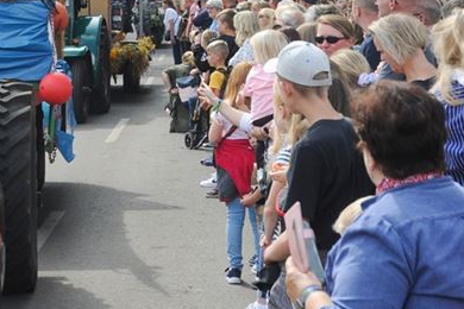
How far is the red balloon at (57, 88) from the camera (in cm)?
1053.9
